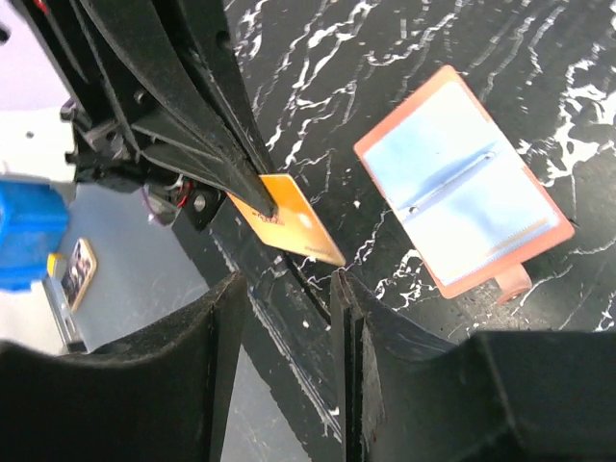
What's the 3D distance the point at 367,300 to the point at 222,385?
My estimate is 50 mm.

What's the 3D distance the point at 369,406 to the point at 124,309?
My estimate is 643 mm.

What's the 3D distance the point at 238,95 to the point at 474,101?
My estimate is 203 mm.

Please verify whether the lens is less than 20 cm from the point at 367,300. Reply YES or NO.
YES

